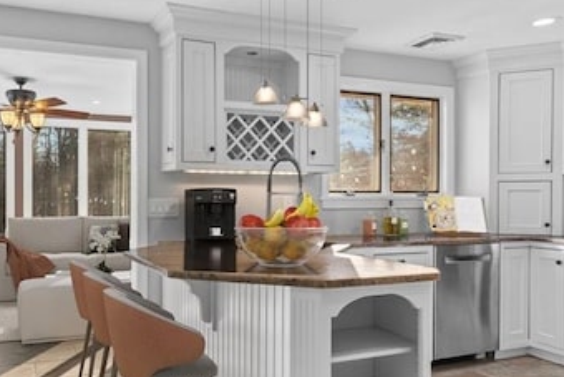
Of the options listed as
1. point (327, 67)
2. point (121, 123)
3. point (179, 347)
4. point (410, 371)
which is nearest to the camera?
point (179, 347)

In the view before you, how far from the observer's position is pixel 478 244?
419cm

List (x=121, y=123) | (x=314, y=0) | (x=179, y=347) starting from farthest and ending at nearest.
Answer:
1. (x=121, y=123)
2. (x=314, y=0)
3. (x=179, y=347)

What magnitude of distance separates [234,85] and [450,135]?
2.10 metres

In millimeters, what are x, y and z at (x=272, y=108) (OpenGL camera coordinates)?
(-83, 581, -4031)

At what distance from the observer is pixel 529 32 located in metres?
4.36

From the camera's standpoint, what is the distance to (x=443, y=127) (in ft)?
16.8

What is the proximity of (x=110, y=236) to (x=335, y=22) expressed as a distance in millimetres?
2890

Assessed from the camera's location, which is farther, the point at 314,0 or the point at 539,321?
the point at 539,321

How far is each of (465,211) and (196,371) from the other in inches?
137

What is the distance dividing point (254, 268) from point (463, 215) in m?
3.18

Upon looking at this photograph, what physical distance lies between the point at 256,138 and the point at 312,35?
2.83 ft

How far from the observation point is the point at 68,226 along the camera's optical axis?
674 centimetres

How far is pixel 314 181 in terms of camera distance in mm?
4438

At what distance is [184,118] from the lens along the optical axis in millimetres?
3646

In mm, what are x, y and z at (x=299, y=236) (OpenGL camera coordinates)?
(59, -188, -2127)

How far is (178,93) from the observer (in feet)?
11.9

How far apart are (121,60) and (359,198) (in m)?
2.25

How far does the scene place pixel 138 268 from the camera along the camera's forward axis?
3765 mm

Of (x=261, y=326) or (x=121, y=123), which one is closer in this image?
(x=261, y=326)

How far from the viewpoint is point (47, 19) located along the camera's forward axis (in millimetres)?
3450

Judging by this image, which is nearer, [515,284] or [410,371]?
[410,371]

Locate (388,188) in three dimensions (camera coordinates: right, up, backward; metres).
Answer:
(0.90, -0.01, -4.90)
